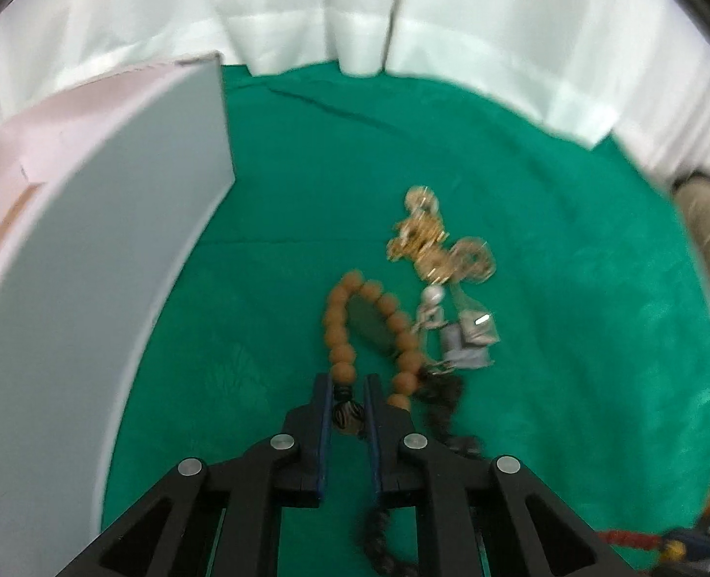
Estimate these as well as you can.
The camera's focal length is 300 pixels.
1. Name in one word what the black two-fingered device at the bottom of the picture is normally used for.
Gripping
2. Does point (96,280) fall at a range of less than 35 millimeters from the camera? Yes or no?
No
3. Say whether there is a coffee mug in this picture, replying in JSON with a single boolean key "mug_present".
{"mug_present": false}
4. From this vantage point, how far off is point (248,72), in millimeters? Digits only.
306
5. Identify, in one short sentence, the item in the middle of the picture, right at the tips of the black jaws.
It is a loop of round brown beads, like a bracelet.
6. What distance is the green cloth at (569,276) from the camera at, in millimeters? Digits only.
204
